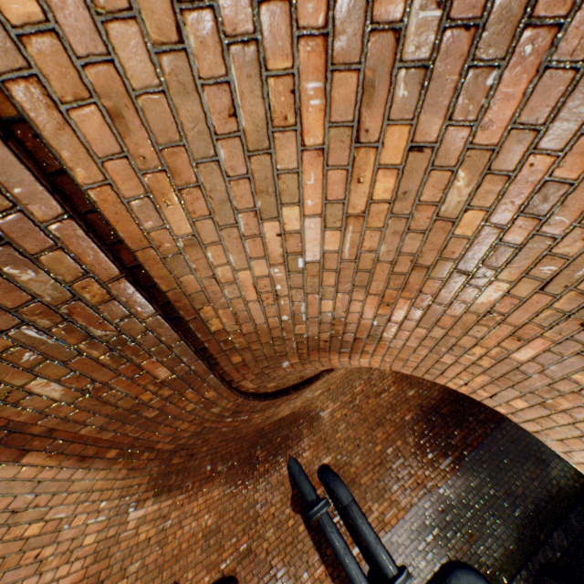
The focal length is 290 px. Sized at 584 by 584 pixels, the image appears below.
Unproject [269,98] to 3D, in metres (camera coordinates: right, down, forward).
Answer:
(-0.07, -0.58, 0.88)

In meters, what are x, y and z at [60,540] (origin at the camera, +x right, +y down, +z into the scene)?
(-1.78, 1.91, 2.24)

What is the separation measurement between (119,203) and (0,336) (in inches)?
25.1

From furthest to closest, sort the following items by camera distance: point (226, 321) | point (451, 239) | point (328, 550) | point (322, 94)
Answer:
point (328, 550) > point (226, 321) > point (451, 239) > point (322, 94)

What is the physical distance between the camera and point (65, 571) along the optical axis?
2.36m

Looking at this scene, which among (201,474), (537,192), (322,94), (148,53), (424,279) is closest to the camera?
(148,53)

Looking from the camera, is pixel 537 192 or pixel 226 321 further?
pixel 226 321

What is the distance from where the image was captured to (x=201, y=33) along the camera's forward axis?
74 cm

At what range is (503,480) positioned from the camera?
5.89 meters

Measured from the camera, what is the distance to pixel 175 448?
288 centimetres

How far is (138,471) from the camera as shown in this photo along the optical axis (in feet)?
9.16

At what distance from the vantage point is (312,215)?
1273 millimetres

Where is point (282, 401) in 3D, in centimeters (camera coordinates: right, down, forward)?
(-13, 150, 398)

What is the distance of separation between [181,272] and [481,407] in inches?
298

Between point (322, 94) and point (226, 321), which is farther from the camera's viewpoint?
point (226, 321)

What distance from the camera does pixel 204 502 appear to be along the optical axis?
4.08 metres

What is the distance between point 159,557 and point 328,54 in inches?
193

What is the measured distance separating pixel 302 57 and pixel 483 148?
2.11 feet

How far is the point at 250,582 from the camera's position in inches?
173

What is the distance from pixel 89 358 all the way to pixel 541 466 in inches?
326

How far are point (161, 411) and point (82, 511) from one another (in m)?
1.17

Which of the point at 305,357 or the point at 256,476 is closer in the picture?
the point at 305,357

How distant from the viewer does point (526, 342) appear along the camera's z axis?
165 cm
